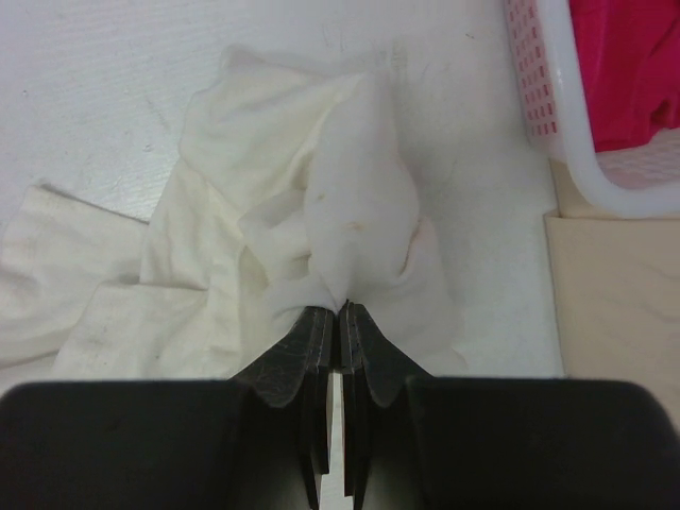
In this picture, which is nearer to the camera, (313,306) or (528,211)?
(313,306)

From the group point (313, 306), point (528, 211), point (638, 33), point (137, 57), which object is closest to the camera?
point (313, 306)

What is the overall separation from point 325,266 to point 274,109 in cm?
13.5

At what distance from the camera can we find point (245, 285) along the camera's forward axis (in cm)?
27.3

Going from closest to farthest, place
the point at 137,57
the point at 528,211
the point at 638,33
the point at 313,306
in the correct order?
the point at 313,306 < the point at 638,33 < the point at 137,57 < the point at 528,211

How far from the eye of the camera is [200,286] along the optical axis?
11.27 inches

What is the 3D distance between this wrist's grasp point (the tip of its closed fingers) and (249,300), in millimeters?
136

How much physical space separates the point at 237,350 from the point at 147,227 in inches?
4.11

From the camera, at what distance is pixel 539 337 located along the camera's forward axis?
0.318m

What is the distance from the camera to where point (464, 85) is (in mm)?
286

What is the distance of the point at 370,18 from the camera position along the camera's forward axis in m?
0.276

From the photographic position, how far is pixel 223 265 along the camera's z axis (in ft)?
0.923

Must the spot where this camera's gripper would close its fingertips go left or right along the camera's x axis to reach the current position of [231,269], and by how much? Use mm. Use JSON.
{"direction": "left", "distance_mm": 69}

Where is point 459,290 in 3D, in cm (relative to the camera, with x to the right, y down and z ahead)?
(9.0, 2.7, 30.9)

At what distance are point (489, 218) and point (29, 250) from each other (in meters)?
0.324

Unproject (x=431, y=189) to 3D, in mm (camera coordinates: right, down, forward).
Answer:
(67, -45, 296)

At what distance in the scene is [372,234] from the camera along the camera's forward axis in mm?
172

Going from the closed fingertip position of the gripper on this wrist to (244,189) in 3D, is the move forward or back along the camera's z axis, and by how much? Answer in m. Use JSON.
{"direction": "forward", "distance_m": 0.123}

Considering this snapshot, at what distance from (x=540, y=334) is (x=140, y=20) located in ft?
1.173

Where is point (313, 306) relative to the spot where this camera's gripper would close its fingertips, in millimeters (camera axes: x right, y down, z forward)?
(-5, -2, -18)

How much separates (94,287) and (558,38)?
0.311m

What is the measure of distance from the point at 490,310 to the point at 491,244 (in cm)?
5.0

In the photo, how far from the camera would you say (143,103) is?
277 mm

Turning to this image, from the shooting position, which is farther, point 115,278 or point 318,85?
point 115,278

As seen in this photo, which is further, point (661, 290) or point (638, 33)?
point (661, 290)

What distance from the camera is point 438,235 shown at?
0.989 ft

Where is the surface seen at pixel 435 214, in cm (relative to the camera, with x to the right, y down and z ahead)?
(6.9, -2.8, 29.9)
